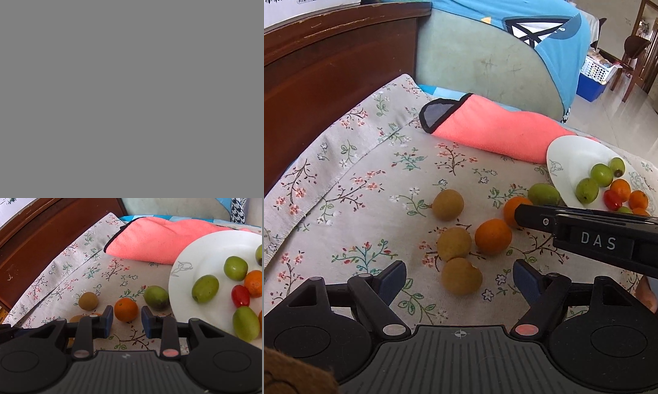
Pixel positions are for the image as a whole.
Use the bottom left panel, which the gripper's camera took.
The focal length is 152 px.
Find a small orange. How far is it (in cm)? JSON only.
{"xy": [126, 309], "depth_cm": 17.7}
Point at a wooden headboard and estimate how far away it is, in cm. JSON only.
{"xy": [50, 233], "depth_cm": 32.2}
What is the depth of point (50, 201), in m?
0.284
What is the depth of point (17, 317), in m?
0.260
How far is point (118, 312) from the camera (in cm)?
17.9
